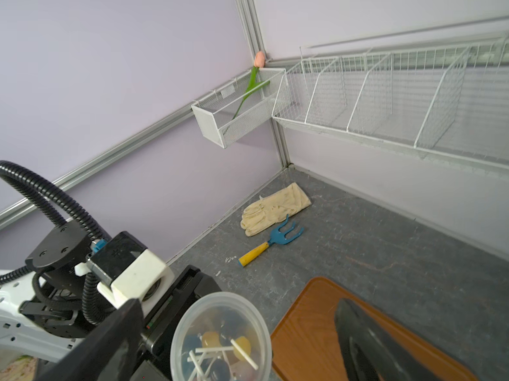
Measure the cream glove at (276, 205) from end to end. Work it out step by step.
Actual size ≈ 24.5 cm
Endpoints: (240, 223), (303, 192)
Size in the image = √((303 − 240)² + (223 − 192)²) = 70 px
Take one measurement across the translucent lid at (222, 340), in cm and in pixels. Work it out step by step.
Actual size ≈ 5.6 cm
Endpoints: (172, 340), (270, 340)
Size in the image = 270 − 172 = 98 px
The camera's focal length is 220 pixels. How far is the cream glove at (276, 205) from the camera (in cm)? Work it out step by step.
Depth = focal length × actual size / size in the image = 220 × 24.5 / 70 = 77.0 cm
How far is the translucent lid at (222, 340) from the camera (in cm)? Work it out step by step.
Depth = focal length × actual size / size in the image = 220 × 5.6 / 98 = 12.6 cm
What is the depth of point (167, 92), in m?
0.637
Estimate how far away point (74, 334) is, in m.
0.259
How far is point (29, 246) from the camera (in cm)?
56.8
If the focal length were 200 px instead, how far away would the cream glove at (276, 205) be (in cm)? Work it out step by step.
Depth = focal length × actual size / size in the image = 200 × 24.5 / 70 = 70.0 cm
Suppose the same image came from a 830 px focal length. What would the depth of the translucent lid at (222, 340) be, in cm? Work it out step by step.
Depth = focal length × actual size / size in the image = 830 × 5.6 / 98 = 47.4 cm
